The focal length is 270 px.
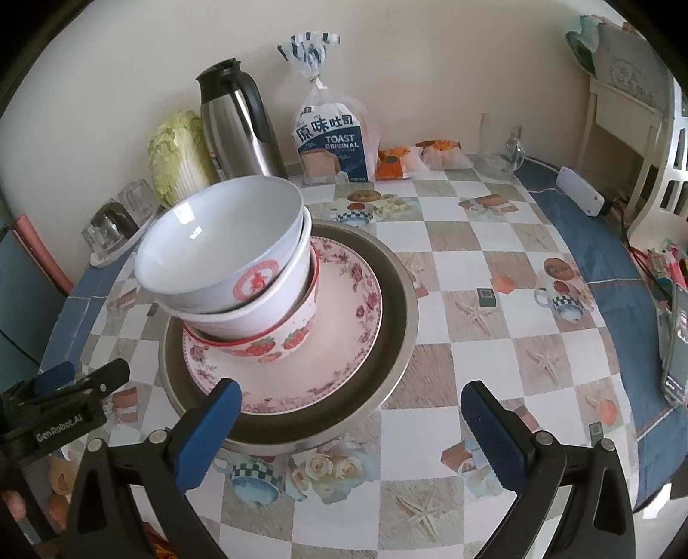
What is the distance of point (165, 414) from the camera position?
0.22 meters

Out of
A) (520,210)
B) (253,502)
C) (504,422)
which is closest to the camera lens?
(504,422)

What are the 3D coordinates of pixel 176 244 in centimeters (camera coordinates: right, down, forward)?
(-12.2, -4.2, 15.5)

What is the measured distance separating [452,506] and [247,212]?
273mm

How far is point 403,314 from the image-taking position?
197 mm

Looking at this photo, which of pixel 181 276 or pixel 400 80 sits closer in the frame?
pixel 181 276

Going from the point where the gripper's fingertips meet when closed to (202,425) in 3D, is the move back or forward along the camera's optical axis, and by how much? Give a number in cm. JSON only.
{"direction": "back", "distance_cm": 5.8}

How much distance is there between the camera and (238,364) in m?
0.21

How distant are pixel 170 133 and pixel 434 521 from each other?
2.088 feet

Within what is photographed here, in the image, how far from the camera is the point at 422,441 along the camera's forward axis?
0.603 feet

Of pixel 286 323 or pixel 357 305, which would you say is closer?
pixel 286 323

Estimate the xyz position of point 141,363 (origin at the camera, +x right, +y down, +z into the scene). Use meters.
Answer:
(-0.275, 0.081, 0.264)

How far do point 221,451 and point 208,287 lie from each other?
0.588 ft

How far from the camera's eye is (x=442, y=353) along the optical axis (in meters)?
0.23

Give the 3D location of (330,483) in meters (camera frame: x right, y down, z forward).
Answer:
(-0.015, 0.144, 0.175)

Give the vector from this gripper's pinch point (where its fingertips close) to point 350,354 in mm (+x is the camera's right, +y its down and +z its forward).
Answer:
(1, 3, 71)

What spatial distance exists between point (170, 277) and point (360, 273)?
0.515 feet

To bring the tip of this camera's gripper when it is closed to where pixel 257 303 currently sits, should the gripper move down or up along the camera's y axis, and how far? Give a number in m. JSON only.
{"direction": "up", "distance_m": 0.036}

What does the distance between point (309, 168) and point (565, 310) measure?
1.441ft

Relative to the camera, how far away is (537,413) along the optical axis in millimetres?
179

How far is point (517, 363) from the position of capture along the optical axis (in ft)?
0.69

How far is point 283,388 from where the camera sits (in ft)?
0.64

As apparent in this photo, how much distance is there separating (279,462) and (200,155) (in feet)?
1.69

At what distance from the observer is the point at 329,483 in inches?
6.89

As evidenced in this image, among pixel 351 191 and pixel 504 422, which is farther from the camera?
pixel 351 191

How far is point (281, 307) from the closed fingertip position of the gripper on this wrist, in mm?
56

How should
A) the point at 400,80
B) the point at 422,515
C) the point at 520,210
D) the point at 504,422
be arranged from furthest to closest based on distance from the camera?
the point at 400,80 > the point at 520,210 > the point at 422,515 > the point at 504,422
